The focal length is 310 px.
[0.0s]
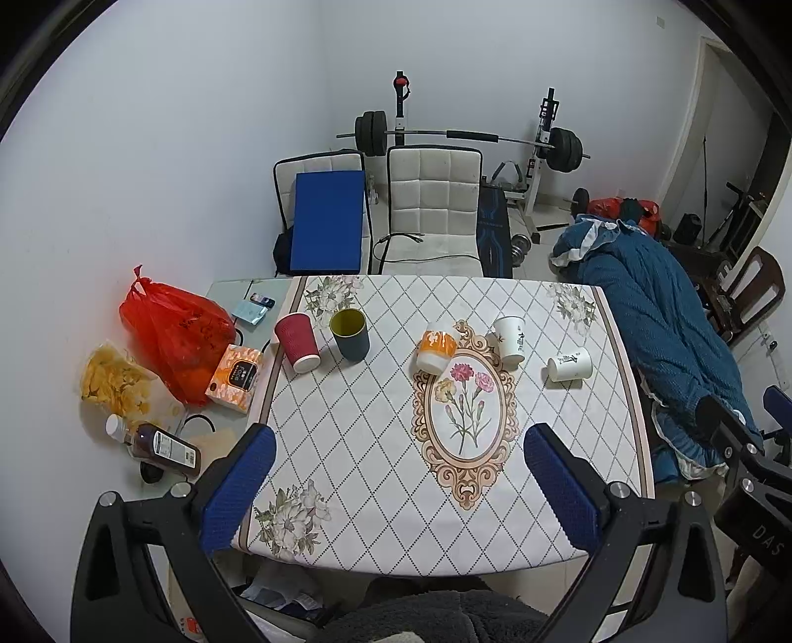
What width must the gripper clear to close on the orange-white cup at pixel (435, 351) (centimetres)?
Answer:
7.1 cm
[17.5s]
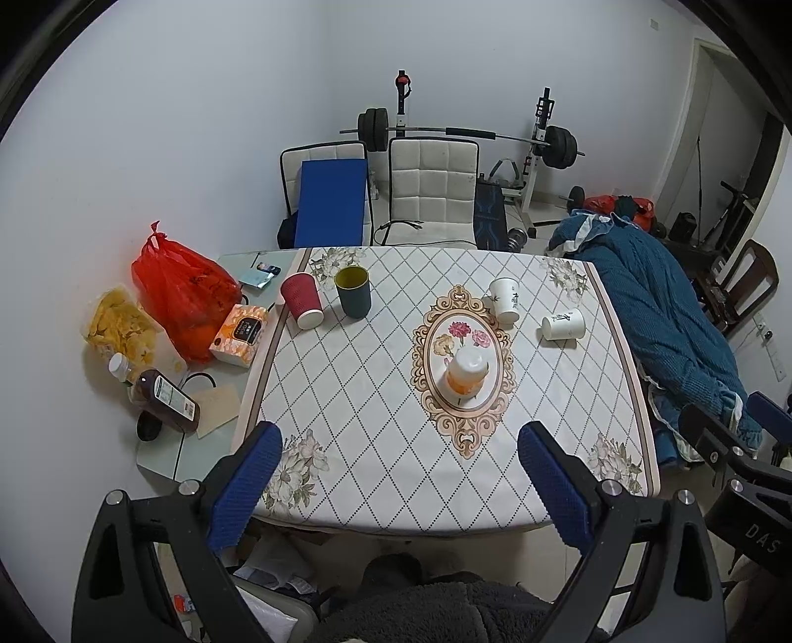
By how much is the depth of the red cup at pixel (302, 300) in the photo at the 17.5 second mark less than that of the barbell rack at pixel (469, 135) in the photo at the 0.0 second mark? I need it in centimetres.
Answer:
100.7 cm
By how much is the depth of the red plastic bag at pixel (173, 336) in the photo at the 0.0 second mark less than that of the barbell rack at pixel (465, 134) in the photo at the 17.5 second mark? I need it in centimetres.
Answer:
119.3 cm
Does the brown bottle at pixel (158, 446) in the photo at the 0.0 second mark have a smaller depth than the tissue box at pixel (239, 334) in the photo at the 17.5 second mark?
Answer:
Yes
